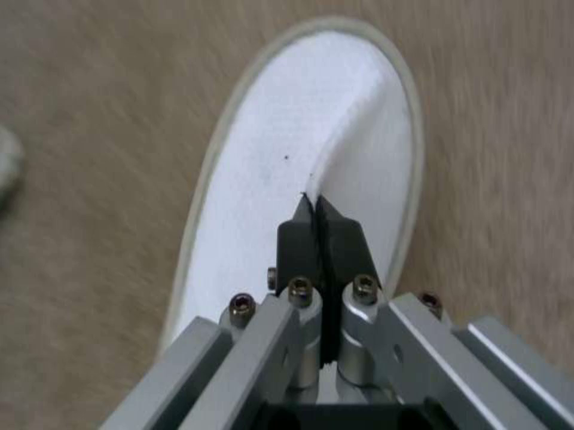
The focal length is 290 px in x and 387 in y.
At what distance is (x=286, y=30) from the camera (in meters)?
0.35

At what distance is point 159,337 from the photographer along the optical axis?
265 millimetres

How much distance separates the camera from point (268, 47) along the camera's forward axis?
1.106ft

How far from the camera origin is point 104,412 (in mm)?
249

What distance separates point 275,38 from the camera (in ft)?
1.15

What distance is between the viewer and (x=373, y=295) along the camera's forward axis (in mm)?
92

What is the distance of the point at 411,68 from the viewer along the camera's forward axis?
30.8cm

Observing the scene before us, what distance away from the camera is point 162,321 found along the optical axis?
0.27 metres

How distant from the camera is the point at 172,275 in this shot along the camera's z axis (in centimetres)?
28.1
